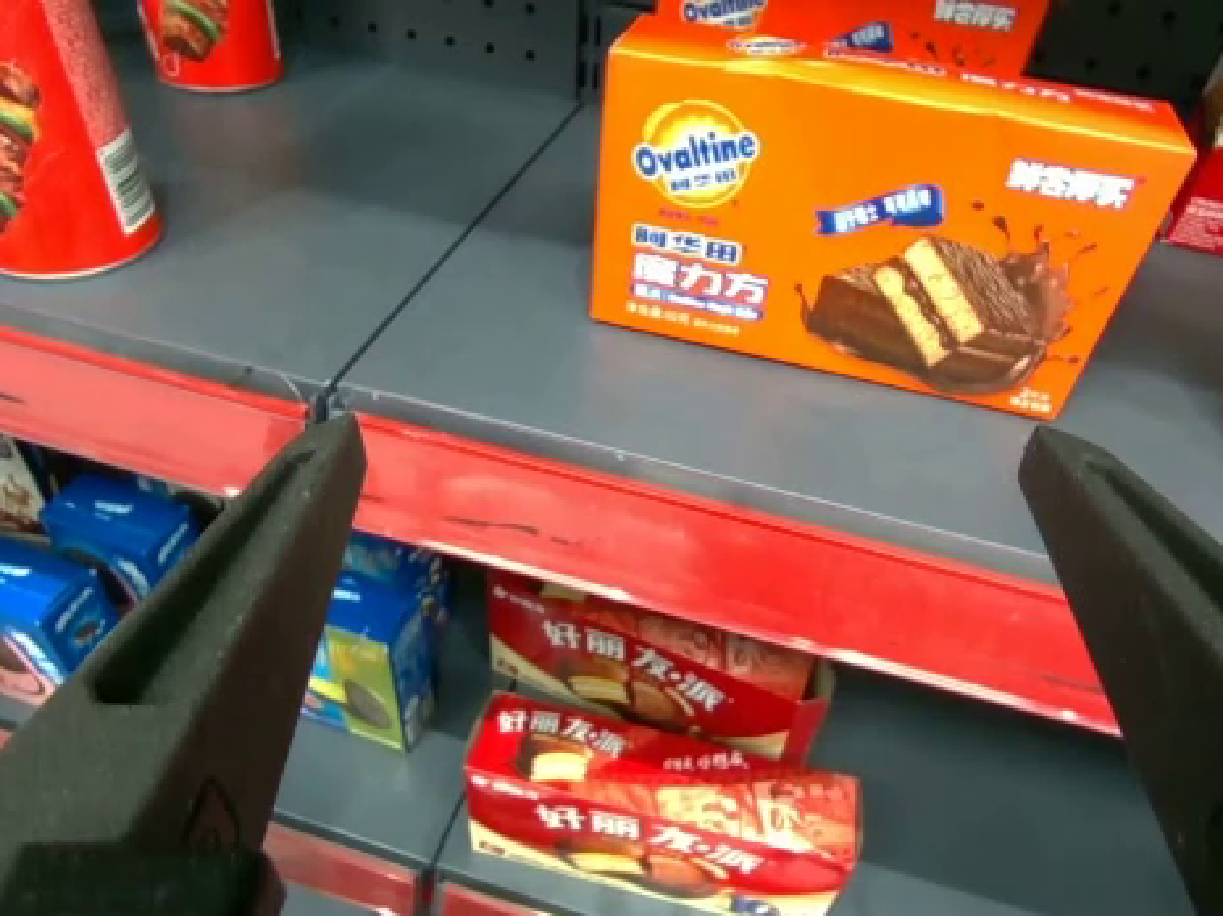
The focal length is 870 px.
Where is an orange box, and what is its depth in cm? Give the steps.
Pixel: (879, 214)
Edges: (600, 169), (1135, 266)
Size in the image = √((1135 − 600)² + (266 − 169)²) = 544 px
Real size ≈ 17.7 cm
Depth = focal length × real size ÷ size in the image = 870 × 17.7 ÷ 544 = 28.3 cm
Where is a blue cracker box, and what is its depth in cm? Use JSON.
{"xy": [24, 601], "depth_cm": 55.6}
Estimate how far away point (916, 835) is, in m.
0.645
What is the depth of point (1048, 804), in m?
0.668
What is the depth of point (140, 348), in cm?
31.1
